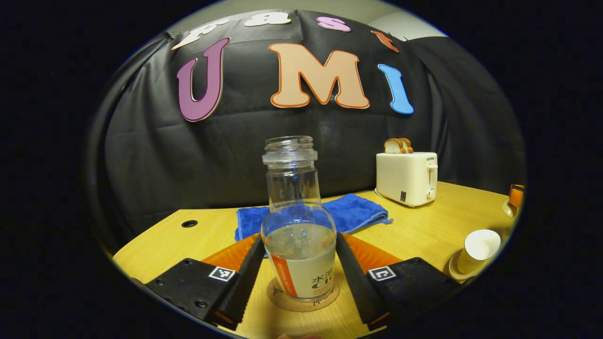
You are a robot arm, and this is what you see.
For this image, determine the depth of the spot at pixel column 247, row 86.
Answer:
29.7 centimetres.
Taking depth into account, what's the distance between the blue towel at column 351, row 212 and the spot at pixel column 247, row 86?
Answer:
39.3 centimetres.
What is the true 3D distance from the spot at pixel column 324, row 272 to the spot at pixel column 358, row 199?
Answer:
23.4 centimetres.
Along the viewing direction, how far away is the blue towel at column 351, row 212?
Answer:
25.1 centimetres.
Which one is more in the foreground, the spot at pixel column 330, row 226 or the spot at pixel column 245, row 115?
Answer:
The spot at pixel column 330, row 226.
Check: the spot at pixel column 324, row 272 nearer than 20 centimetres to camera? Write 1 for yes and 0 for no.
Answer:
1
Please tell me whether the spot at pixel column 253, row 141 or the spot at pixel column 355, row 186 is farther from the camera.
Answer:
The spot at pixel column 355, row 186.
